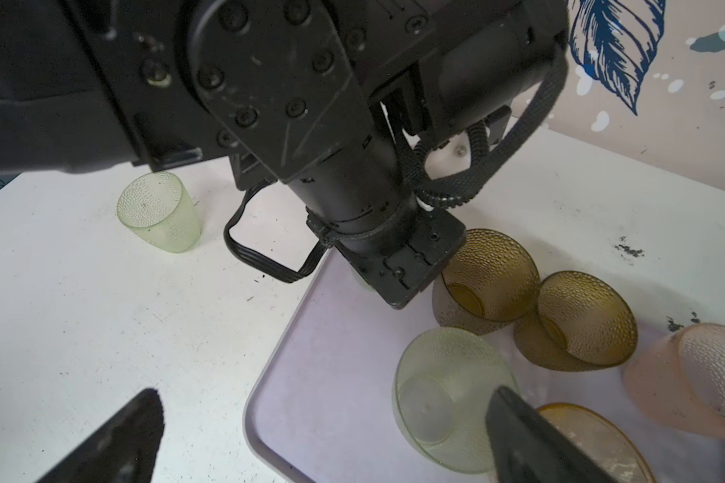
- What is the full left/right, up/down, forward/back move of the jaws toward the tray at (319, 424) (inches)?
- About 0.1 inches left, 8.5 inches down and 5.2 inches forward.
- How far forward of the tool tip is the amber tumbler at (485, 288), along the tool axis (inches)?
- Around 8.1 inches forward.
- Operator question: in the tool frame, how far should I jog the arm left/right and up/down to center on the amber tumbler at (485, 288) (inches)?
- In gripper coordinates, pointing the fingers straight at the amber tumbler at (485, 288) calls for a shift of 6.5 inches right and 5.0 inches down.
